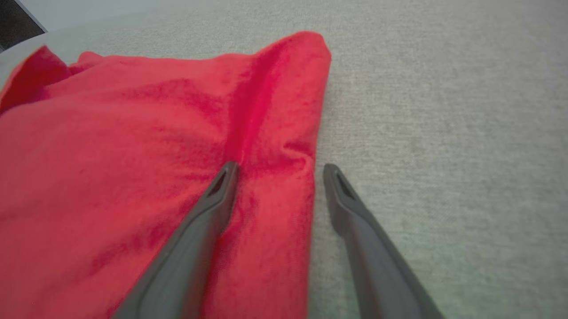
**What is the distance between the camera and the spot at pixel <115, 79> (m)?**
roughly 0.129 m

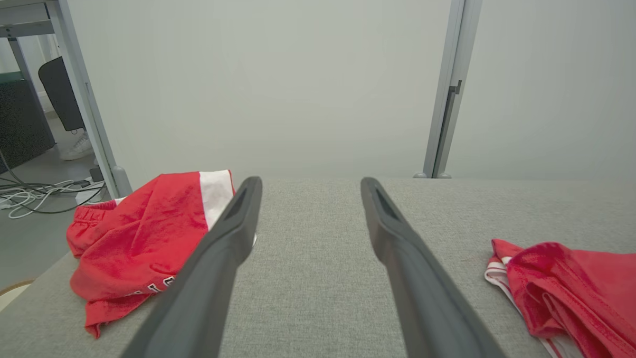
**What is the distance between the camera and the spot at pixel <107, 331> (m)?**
roughly 0.221 m

